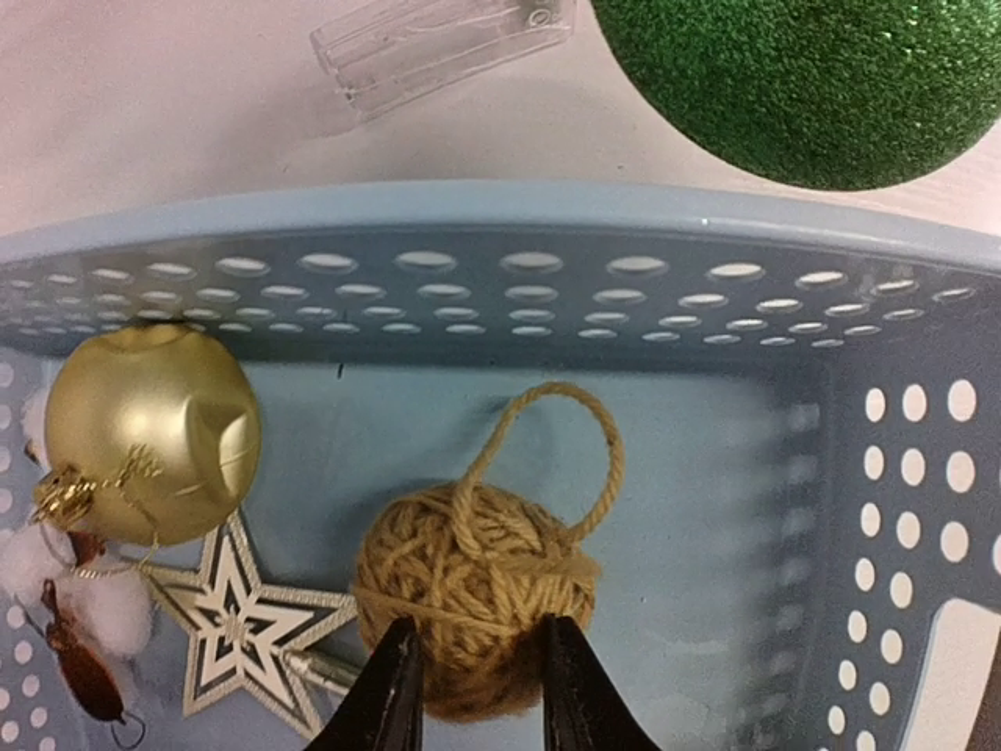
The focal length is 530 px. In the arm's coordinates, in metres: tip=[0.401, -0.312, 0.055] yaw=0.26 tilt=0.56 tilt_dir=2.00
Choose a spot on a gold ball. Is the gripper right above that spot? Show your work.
Gold ball: at (161, 387)
Where the gripper would land: (484, 642)
Offset right in the picture ~ -0.070 m
Offset up in the picture ~ 0.050 m
Picture right, in the arm's axes = (cos(yaw), sin(yaw)) = (cos(0.26), sin(0.26)) = (0.966, 0.257)
Picture up, in the arm's axes = (-sin(yaw), cos(yaw)) = (-0.257, 0.966)
Move = offset right * picture right + offset up * picture up = -0.070 * (0.966, 0.257) + 0.050 * (-0.257, 0.966) = (-0.080, 0.030) m
Goal = tip + move = (0.401, -0.312) + (-0.080, 0.030) = (0.321, -0.282) m
Length of the move = sqrt((-0.080)**2 + 0.030**2) = 0.085 m
Lined up (within 0.02 m)? 0.085 >= 0.02, so no
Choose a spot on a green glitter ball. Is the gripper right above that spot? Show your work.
Green glitter ball: at (835, 94)
Where the gripper would land: (484, 642)
Offset right in the picture ~ 0.049 m
Offset up in the picture ~ 0.081 m
Picture right, in the arm's axes = (cos(yaw), sin(yaw)) = (cos(0.26), sin(0.26)) = (0.966, 0.257)
Picture up, in the arm's axes = (-sin(yaw), cos(yaw)) = (-0.257, 0.966)
Move = offset right * picture right + offset up * picture up = 0.049 * (0.966, 0.257) + 0.081 * (-0.257, 0.966) = (0.027, 0.091) m
Goal = tip + move = (0.401, -0.312) + (0.027, 0.091) = (0.428, -0.221) m
Length of the move = sqrt(0.027**2 + 0.091**2) = 0.095 m
Lined up (within 0.02 m)? 0.095 >= 0.02, so no
